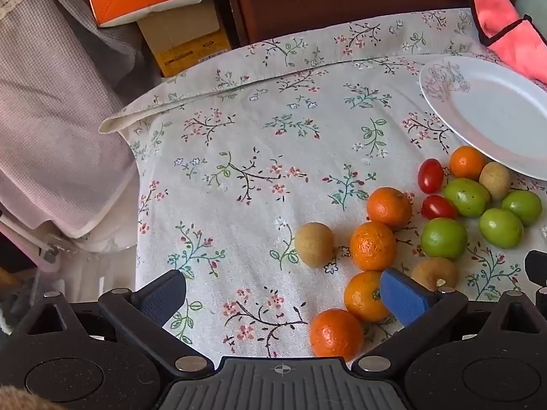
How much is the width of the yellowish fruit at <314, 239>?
1.0 inches
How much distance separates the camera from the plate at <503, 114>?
10.3 inches
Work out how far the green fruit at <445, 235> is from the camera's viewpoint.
7.1 inches
